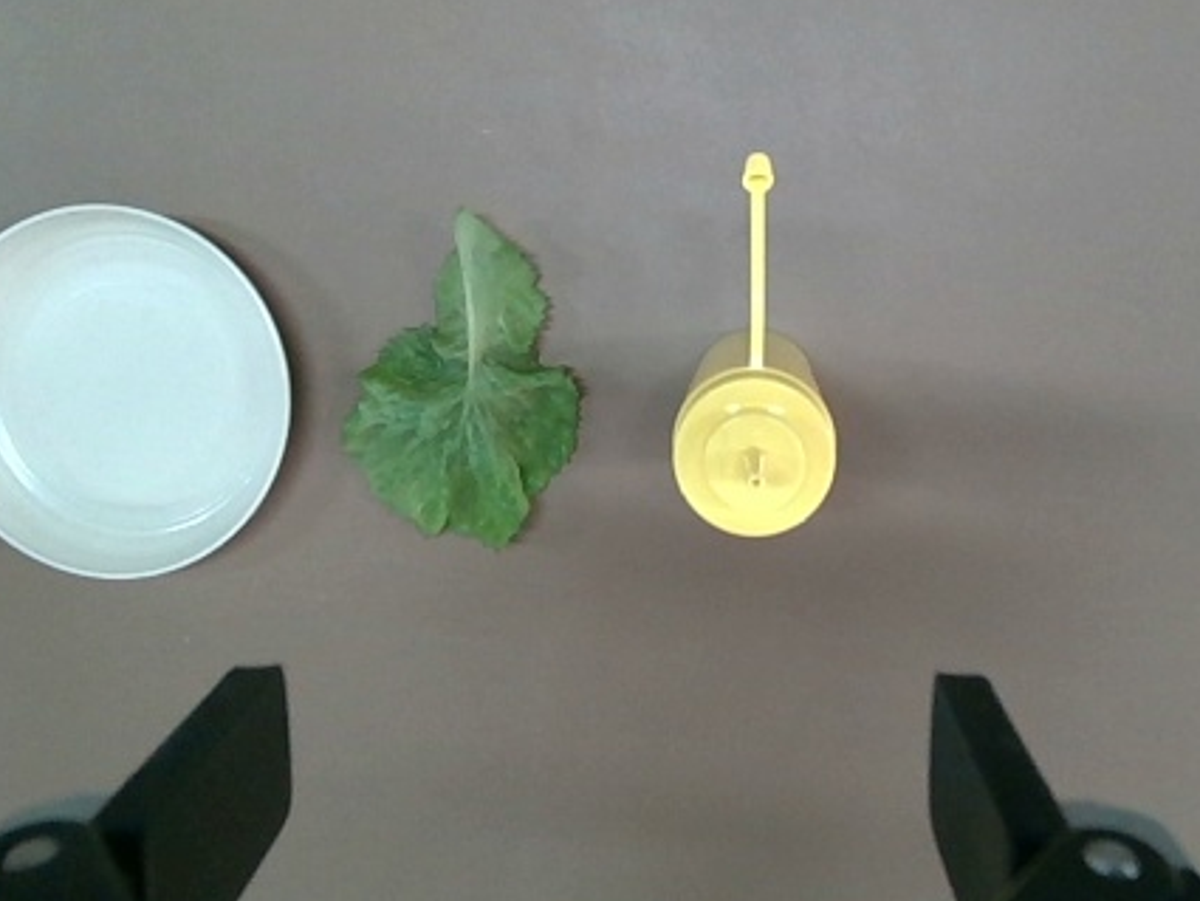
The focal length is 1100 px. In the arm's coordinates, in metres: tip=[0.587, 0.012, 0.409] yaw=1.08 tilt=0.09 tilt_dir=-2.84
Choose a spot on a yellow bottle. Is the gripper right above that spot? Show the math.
Yellow bottle: at (752, 427)
Spot straight below the gripper: (700, 426)
Gap right in the picture ≈ 0.020 m
Gap up in the picture ≈ 0.001 m
Picture right, in the arm's axes = (cos(yaw), sin(yaw)) = (cos(1.08), sin(1.08)) = (0.471, 0.882)
Picture up, in the arm's axes = (-sin(yaw), cos(yaw)) = (-0.882, 0.471)
Move = gap right * picture right + gap up * picture up = 0.020 * (0.471, 0.882) + 0.001 * (-0.882, 0.471) = (0.009, 0.018) m
Target = tip + move = (0.587, 0.012) + (0.009, 0.018) = (0.596, 0.030) m
Length of the move = sqrt(0.009^2 + 0.018^2) = 0.02012 m
Lined up (within 0.02 m)? 0.02012 >= 0.02, so no
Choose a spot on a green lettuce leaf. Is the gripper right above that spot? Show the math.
Green lettuce leaf: at (464, 425)
Spot straight below the gripper: (700, 426)
Gap right in the picture ≈ -0.129 m
Gap up in the picture ≈ -0.022 m
Picture right, in the arm's axes = (cos(yaw), sin(yaw)) = (cos(1.08), sin(1.08)) = (0.471, 0.882)
Picture up, in the arm's axes = (-sin(yaw), cos(yaw)) = (-0.882, 0.471)
Move = gap right * picture right + gap up * picture up = -0.129 * (0.471, 0.882) + (-0.022) * (-0.882, 0.471) = (-0.041, -0.124) m
Target = tip + move = (0.587, 0.012) + (-0.041, -0.124) = (0.546, -0.112) m
Length of the move = sqrt((-0.041)^2 + (-0.124)^2) = 0.131 m
Lined up (within 0.02 m)? 0.131 >= 0.02, so no
